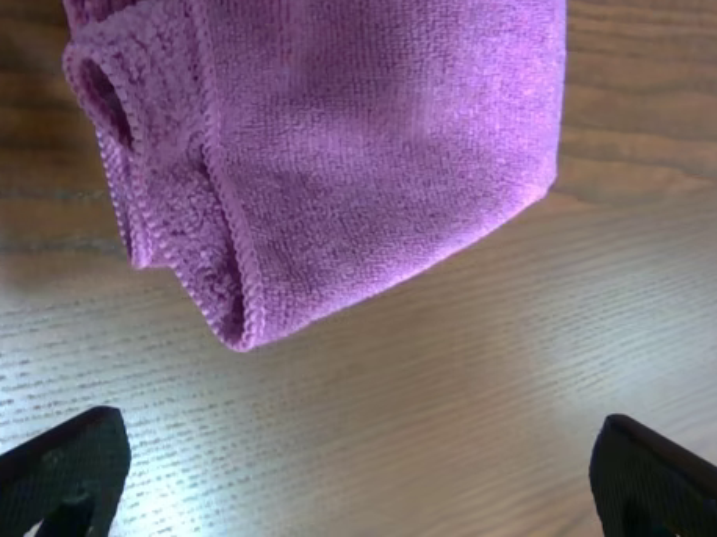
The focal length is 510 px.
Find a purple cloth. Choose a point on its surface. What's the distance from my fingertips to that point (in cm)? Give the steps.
Where the fingertips would meet: pixel (351, 436), depth ~ 9.5 cm
Purple cloth: pixel (323, 107), depth ~ 13.5 cm
Ahead = object depth - fingertip depth = 13.5 - 9.5 = 4.0 cm
Right of the fingertips ~ -0.8 cm
Down from the fingertips ~ -7.3 cm
Straight-line distance = sqrt(ahead**2 + right**2 + down**2) = sqrt(4.0**2 + (-0.8)**2 + (-7.3)**2) = 8.4 cm
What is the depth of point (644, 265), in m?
0.271
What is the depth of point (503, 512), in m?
0.256
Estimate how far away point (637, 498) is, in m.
0.081
